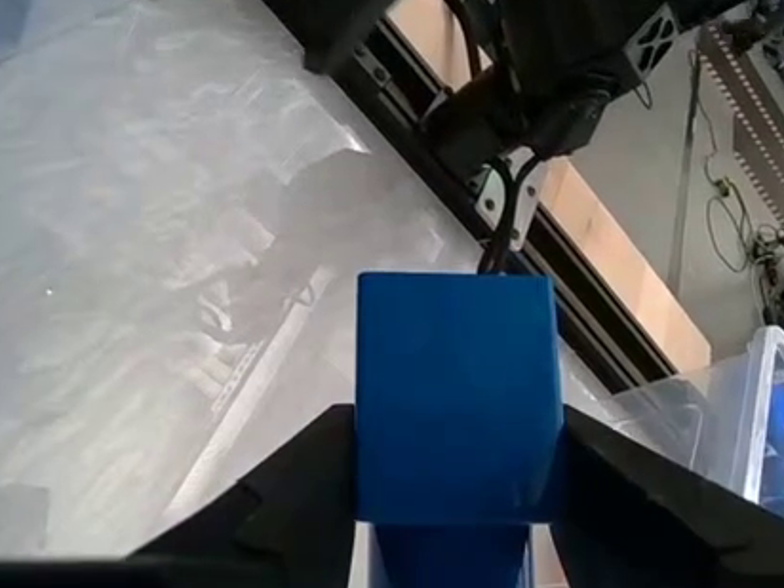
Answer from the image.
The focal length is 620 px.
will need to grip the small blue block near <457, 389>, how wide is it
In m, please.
Probably around 0.031 metres.
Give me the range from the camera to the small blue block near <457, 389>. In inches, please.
Roughly 3.7 inches from the viewpoint.
